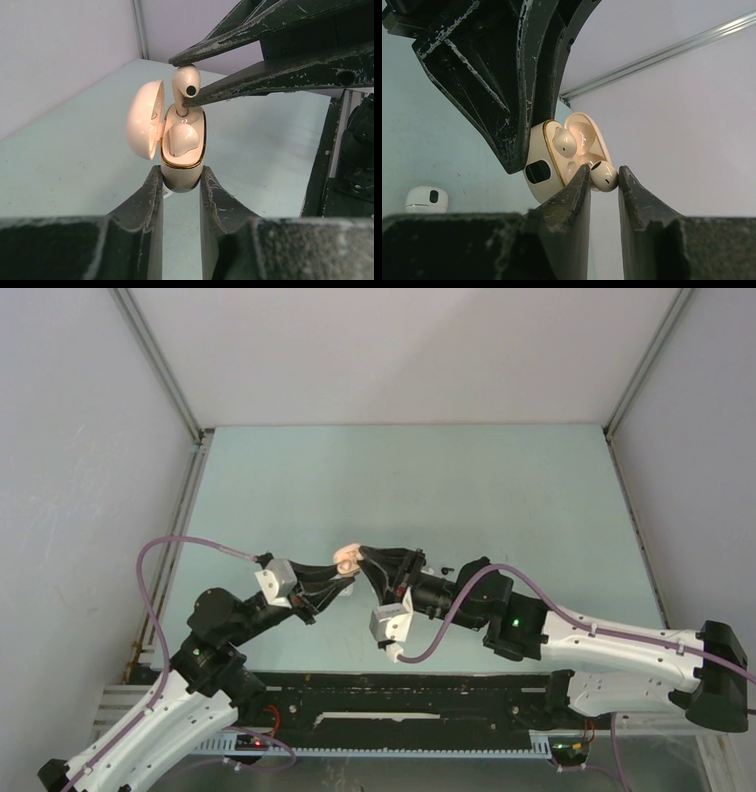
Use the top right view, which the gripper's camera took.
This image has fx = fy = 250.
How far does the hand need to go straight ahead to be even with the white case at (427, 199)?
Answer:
about 7.4 centimeters
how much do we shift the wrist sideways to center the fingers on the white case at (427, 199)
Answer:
left by 24.6 centimeters
